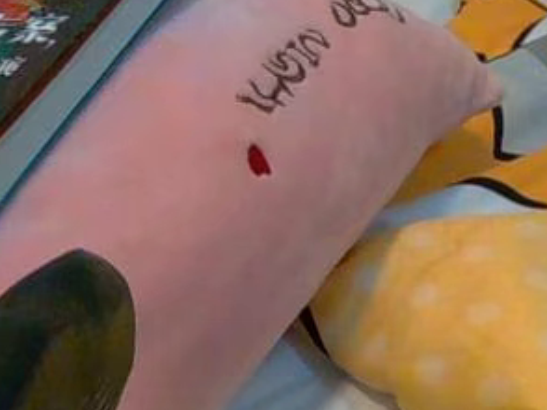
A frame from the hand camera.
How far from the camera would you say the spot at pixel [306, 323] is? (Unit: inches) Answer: around 12.1 inches
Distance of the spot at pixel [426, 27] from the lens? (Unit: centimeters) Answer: around 32.5 centimeters
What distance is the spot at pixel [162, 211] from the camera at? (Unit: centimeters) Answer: around 21.0 centimeters
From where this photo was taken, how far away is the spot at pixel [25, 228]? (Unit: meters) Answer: around 0.191 meters
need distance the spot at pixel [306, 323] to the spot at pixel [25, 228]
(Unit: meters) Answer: around 0.144 meters
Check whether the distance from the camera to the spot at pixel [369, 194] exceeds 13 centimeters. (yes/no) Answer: yes
